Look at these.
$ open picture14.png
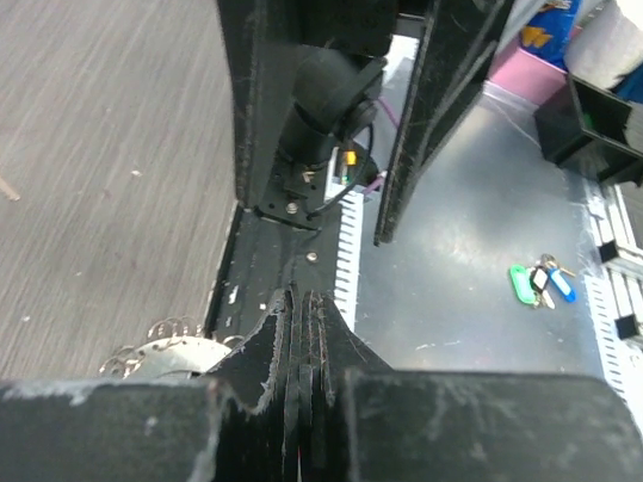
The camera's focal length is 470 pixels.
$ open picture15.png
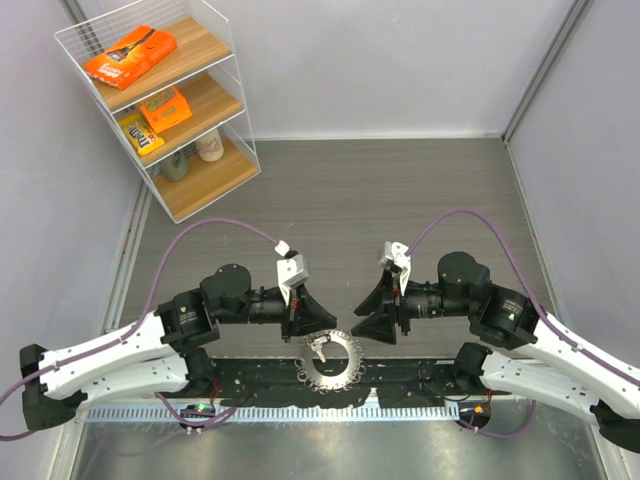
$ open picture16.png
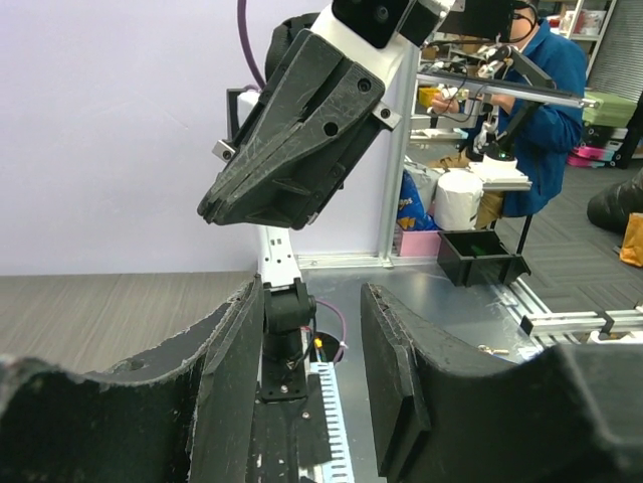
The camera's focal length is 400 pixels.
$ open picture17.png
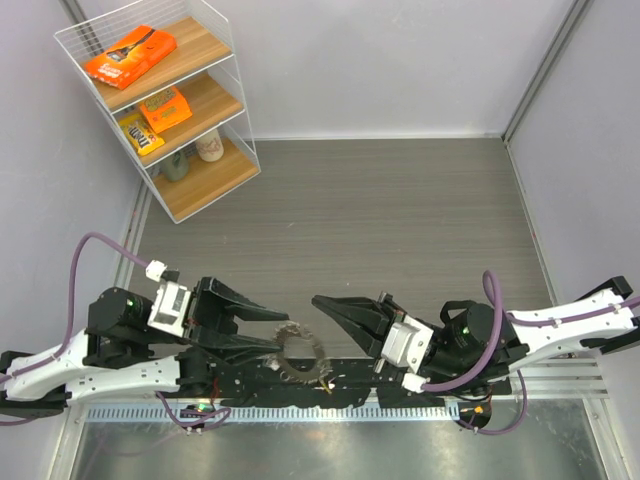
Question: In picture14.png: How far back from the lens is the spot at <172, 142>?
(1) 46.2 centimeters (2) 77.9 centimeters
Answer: (1) 46.2 centimeters

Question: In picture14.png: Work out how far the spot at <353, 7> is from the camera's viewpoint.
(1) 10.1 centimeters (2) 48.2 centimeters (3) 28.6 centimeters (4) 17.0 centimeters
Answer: (4) 17.0 centimeters

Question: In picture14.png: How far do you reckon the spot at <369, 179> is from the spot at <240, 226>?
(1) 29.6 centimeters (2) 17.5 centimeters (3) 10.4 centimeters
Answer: (2) 17.5 centimeters

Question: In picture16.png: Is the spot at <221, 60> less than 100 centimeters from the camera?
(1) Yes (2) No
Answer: (1) Yes

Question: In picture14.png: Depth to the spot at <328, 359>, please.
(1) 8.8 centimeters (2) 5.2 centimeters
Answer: (1) 8.8 centimeters

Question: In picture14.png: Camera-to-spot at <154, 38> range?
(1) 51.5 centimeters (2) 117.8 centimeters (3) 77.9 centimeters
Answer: (1) 51.5 centimeters

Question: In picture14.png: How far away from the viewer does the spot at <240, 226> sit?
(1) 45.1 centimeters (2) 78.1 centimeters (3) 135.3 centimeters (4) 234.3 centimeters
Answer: (1) 45.1 centimeters

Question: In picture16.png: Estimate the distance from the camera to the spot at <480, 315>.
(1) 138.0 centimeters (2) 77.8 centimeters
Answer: (2) 77.8 centimeters

